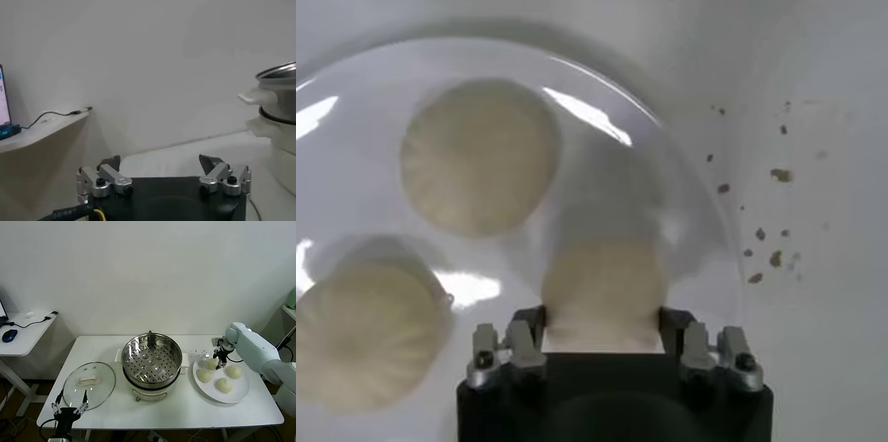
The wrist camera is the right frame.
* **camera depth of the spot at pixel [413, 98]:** 21.9 cm
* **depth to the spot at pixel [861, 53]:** 26.8 cm
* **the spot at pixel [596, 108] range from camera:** 22.8 cm
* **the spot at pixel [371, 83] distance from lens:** 21.2 cm
